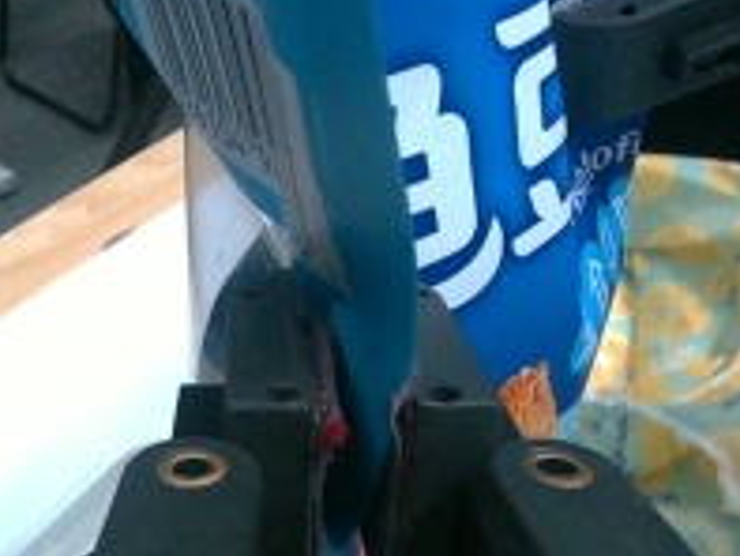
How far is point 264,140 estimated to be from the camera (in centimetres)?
9.0

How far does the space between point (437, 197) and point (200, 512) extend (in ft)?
0.174

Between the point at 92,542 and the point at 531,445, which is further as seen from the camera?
the point at 92,542

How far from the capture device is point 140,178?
592 millimetres

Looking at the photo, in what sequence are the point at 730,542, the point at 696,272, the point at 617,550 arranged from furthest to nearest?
the point at 696,272 → the point at 730,542 → the point at 617,550

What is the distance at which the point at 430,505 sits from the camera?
0.082m

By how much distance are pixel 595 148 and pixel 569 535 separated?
0.103m

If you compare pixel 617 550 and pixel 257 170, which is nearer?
pixel 617 550

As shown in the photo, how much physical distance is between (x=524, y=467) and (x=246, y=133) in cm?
4.8

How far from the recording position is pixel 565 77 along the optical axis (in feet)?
0.489

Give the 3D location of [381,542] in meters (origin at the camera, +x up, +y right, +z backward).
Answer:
(-0.028, 0.001, -0.087)

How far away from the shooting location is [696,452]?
357mm

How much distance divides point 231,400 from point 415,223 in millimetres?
34

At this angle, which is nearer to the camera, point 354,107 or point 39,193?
point 354,107

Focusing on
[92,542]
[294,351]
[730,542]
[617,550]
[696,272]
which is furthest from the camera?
[696,272]

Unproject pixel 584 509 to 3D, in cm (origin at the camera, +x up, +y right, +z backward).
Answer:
(-1.9, 1.7, -7.0)

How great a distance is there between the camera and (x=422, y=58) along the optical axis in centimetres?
9.6

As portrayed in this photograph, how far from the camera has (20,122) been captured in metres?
1.776

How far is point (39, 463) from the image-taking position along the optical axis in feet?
1.185

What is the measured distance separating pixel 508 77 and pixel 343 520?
57 mm

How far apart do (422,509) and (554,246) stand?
2.28 inches

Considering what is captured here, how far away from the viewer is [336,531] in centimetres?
9.4

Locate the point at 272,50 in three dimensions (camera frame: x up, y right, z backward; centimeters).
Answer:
(2.1, -0.9, -7.7)
